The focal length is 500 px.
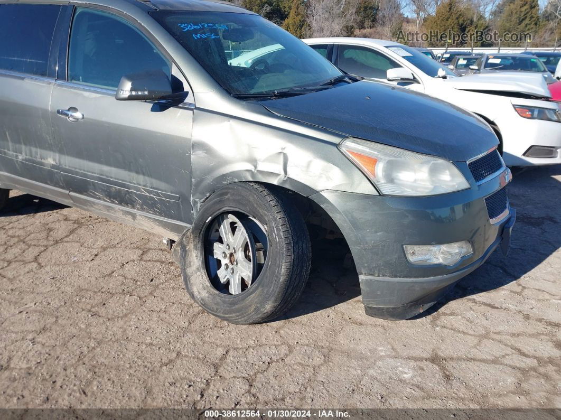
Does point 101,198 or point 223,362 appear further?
point 101,198

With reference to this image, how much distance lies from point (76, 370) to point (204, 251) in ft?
2.98

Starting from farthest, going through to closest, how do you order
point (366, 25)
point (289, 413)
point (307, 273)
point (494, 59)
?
1. point (366, 25)
2. point (494, 59)
3. point (307, 273)
4. point (289, 413)

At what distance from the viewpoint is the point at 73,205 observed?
3.72 m

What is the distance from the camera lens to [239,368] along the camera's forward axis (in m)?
2.49

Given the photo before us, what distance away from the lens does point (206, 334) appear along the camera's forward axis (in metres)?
2.77

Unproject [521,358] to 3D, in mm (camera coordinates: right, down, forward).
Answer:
(1217, 753, 2541)

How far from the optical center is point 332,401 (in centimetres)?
227

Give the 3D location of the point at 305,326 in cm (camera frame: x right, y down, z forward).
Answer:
(14, 66, 285)

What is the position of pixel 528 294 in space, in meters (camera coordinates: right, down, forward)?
(1.55, 0.53, 3.14)

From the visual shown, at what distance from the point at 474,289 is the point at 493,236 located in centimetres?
53

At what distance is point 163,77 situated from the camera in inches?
111

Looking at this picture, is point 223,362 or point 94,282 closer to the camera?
point 223,362

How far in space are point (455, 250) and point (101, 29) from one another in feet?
8.54

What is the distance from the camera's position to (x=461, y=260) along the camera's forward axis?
2.62 metres

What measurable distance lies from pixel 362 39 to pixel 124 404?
5463mm

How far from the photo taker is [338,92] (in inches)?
126

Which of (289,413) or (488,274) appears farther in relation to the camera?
(488,274)

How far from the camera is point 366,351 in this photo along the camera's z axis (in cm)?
262

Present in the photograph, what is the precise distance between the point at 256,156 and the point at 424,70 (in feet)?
13.6

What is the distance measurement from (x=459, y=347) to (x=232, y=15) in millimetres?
2671

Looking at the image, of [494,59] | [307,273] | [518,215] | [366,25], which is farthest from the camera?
[366,25]

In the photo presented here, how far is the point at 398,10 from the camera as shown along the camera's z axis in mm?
37219
